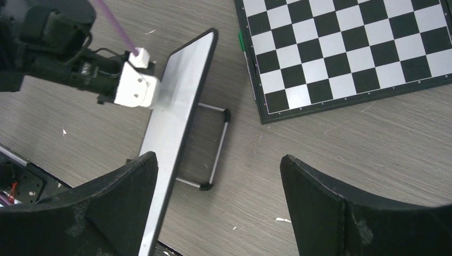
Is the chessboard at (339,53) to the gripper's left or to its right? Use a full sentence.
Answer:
From the hand's current position, the chessboard at (339,53) is to the right.
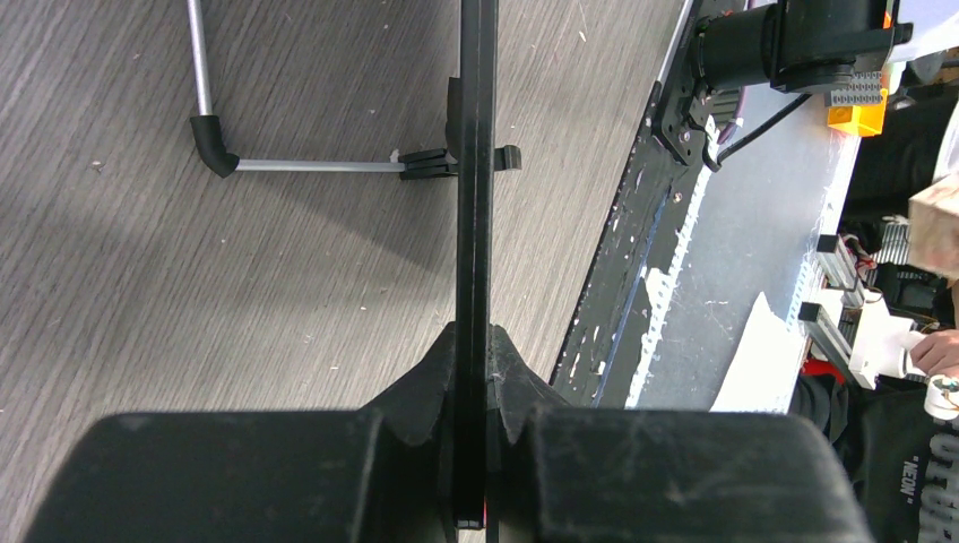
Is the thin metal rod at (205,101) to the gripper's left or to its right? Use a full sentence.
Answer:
From the hand's current position, the thin metal rod at (205,101) is to the left.
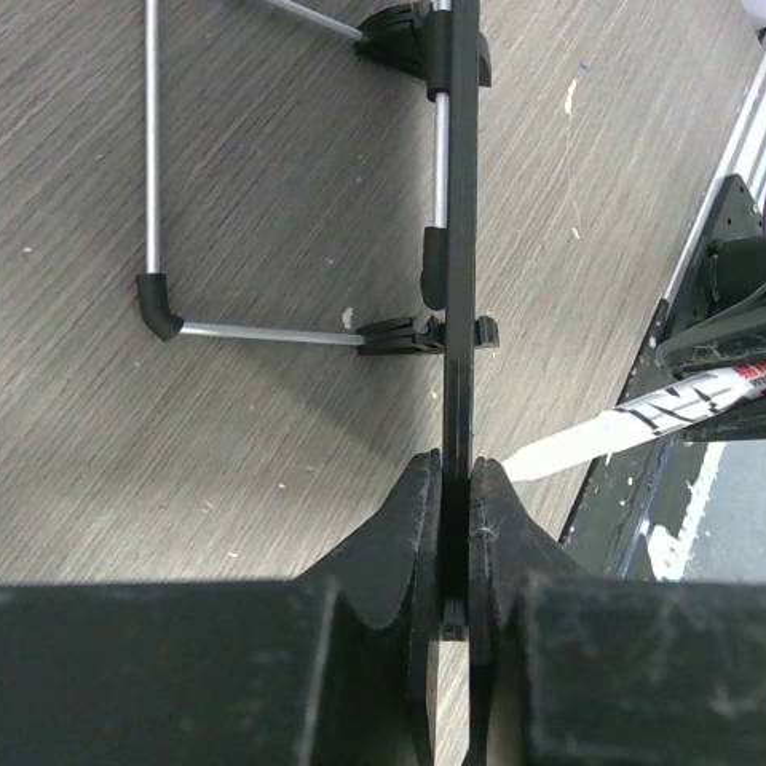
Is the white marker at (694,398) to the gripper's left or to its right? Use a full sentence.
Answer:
From the hand's current position, the white marker at (694,398) is to the right.
